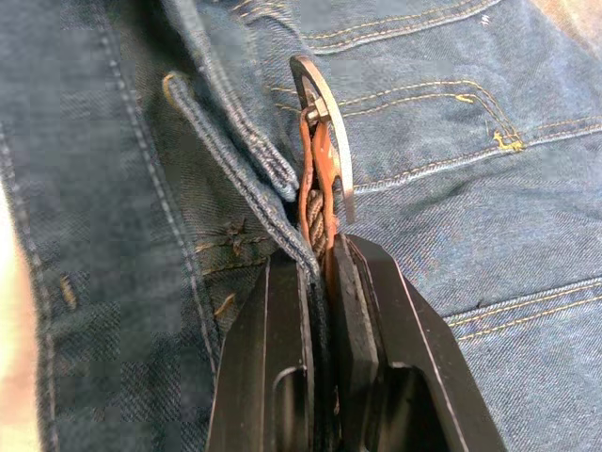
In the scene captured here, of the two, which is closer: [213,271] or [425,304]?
[425,304]

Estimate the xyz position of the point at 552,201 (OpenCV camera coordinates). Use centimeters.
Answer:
(10.9, -0.9, 15.8)

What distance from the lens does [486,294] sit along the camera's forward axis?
0.127 metres

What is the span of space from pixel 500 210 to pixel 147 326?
13.1cm

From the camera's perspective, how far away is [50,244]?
0.099m

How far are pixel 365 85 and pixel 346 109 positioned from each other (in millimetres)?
18

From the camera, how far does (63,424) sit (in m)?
0.084

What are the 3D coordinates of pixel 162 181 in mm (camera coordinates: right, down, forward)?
(-41, -12, 111)

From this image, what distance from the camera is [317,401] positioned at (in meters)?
0.070

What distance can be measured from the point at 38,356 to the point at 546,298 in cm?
16.1

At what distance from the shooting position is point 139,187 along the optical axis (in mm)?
109

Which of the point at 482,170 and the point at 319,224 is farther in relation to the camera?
the point at 482,170

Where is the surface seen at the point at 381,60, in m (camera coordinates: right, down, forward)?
(0.036, -0.071, 0.162)

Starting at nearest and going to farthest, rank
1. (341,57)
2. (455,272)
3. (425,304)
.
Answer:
(425,304)
(455,272)
(341,57)

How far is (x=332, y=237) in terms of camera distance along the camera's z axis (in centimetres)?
8.6

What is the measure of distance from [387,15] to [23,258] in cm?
17.3

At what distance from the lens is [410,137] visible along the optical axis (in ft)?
0.473

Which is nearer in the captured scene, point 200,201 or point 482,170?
point 200,201

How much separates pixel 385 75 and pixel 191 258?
113 mm

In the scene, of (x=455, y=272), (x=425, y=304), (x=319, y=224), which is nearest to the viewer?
(x=425, y=304)

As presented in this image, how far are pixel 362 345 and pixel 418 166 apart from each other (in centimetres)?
9.5

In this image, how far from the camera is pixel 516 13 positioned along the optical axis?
203 mm

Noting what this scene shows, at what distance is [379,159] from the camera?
5.32 inches
